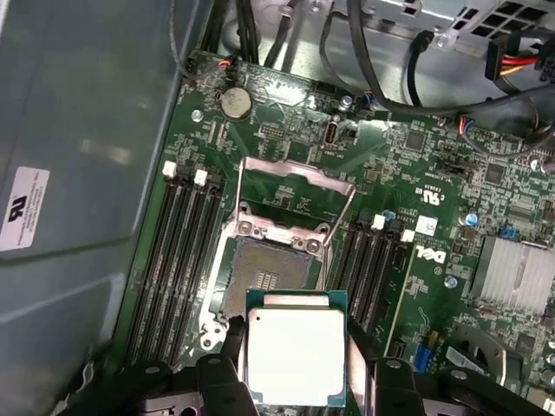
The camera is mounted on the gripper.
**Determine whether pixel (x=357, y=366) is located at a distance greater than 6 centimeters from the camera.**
Yes

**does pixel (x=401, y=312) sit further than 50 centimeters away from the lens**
No

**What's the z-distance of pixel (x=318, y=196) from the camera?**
~23.1 centimeters

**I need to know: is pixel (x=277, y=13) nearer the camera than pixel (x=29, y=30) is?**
No

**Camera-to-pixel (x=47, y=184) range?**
~12.9 centimeters

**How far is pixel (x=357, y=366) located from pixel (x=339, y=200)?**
~12.4 centimeters

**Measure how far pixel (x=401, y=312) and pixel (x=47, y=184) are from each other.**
~21.6 centimeters

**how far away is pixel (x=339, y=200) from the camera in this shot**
~23.1 centimeters

